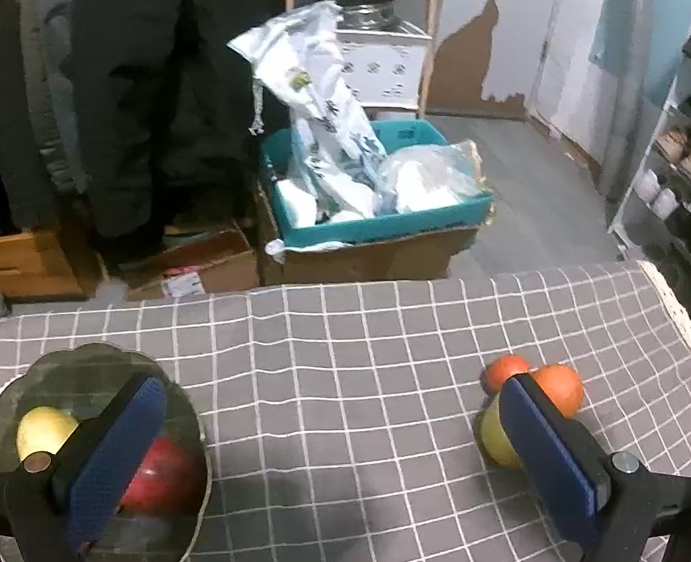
(1) How far from pixel [290, 255] is pixel [12, 276]? In cm, please. Format: JSON
Solution: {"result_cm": 71.0}
(2) I want to know how far pixel [666, 232] is from the camera. In cm, please. Format: JSON
Solution: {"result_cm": 104.8}
(3) What's the range from the camera to pixel [290, 255]? In cm, please. Format: JSON
Solution: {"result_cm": 58.9}
(4) In terms of distance from the camera, by what margin does pixel [12, 276] exceed pixel [130, 539]? In cm, please. Format: JSON
Solution: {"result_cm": 47.6}
(5) What's the range from the camera to pixel [455, 41]? In cm, please. Format: JSON
Solution: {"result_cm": 147.6}
(6) please estimate depth for pixel [268, 334]
In cm, please. Format: JSON
Solution: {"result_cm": 39.7}
